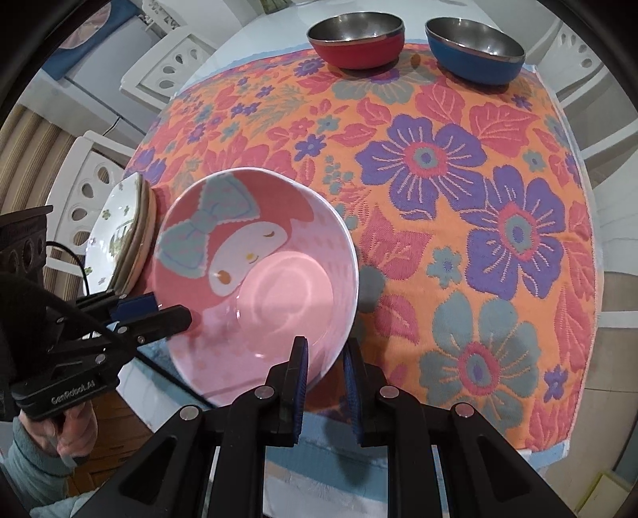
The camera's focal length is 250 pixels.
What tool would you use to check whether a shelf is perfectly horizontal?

A spirit level

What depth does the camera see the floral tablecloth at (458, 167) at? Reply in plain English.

Its depth is about 16.3cm.

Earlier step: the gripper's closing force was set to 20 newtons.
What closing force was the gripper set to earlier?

The gripper's closing force was set to 20 newtons.

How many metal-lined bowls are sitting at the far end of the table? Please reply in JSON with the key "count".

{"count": 2}

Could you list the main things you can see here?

I can see bowls, a stack of dishes, a table with a flowery cloth, white chairs, black gripper parts and part of someone's hand.

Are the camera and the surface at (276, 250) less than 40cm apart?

Yes.

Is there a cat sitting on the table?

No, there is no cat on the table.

